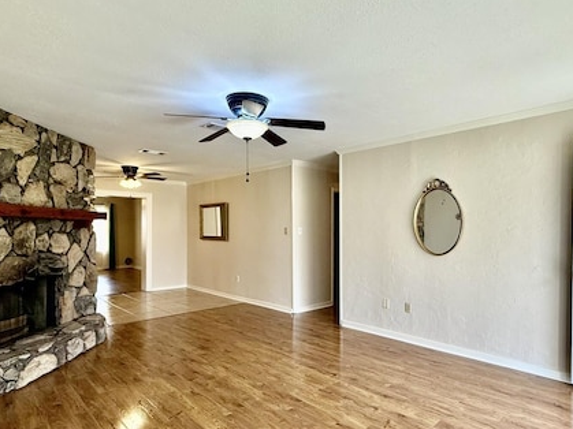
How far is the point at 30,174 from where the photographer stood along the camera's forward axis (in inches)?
145

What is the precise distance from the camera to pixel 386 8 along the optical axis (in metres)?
1.77

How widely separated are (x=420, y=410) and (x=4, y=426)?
9.11 feet

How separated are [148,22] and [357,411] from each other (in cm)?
271

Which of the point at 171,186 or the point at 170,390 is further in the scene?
the point at 171,186

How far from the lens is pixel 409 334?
4.06 m

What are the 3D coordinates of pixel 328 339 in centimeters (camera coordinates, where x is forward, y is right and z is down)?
(423, 51, 149)

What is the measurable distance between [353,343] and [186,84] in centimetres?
314

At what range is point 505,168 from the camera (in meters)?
3.35

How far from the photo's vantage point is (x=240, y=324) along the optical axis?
4931 mm

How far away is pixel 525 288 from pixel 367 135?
7.26ft

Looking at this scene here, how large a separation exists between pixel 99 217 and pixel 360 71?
343cm

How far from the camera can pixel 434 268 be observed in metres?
3.86

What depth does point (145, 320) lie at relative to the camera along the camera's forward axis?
5.17m

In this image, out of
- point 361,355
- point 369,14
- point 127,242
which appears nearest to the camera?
point 369,14

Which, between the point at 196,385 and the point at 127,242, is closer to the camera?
the point at 196,385

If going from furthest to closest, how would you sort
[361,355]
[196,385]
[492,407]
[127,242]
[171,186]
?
[127,242] → [171,186] → [361,355] → [196,385] → [492,407]

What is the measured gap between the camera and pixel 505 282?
130 inches

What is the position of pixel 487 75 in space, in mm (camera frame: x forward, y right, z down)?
(2498, 1391, -949)

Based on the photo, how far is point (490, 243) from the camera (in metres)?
3.42

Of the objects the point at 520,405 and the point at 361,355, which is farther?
the point at 361,355

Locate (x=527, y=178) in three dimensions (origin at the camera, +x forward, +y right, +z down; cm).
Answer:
(322, 219, -32)

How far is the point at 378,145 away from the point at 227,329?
2996mm
